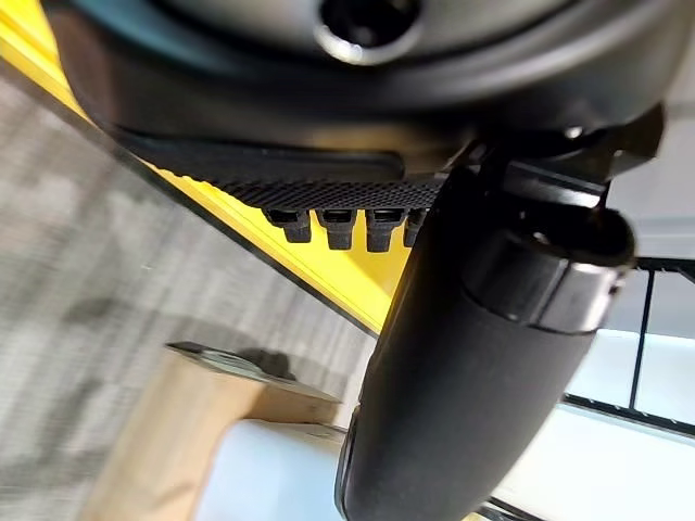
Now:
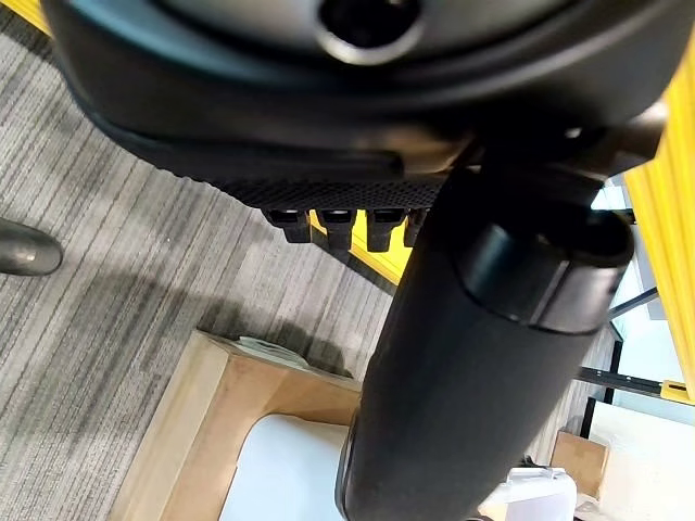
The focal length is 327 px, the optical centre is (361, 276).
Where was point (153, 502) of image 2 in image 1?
[137, 498]
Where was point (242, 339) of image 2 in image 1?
[206, 352]
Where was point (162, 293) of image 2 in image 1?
[136, 315]
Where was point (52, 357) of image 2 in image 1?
[32, 376]
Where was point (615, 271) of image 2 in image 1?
on the gripper
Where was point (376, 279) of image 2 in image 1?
[320, 296]
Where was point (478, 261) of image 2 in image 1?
on the gripper
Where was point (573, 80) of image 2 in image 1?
on the gripper
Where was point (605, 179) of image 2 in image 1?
on the gripper
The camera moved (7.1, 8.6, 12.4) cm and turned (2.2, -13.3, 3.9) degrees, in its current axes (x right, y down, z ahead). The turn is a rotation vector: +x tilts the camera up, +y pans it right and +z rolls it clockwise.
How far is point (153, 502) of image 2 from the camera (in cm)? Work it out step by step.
In image 1: (137, 498)
Lens distortion: small
Without the rotation = (137, 498) rotated by (-2.2, 13.3, -3.9) degrees = (244, 501)
Parallax in x = 244 - 153 = 91 px
Pixels from centre = 244 - 361 = -117 px
Depth = (focal length × move right - pixels from centre × move ahead) / parallax = (327 × 7.1 - (-117) × 12.4) / 91 = (2321.7 - (-1450.8)) / 91 = 3772.5 / 91 = 41.5 cm
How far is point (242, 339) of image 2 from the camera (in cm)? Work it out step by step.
In image 1: (206, 352)
Lens distortion: small
Without the rotation = (206, 352) rotated by (-2.2, 13.3, -3.9) degrees = (295, 366)
Parallax in x = 295 - 242 = 53 px
Pixels from centre = 295 - 361 = -66 px
Depth = (focal length × move right - pixels from centre × move ahead) / parallax = (327 × 7.1 - (-66) × 12.4) / 53 = (2321.7 - (-818.4)) / 53 = 3140.1 / 53 = 59.2 cm
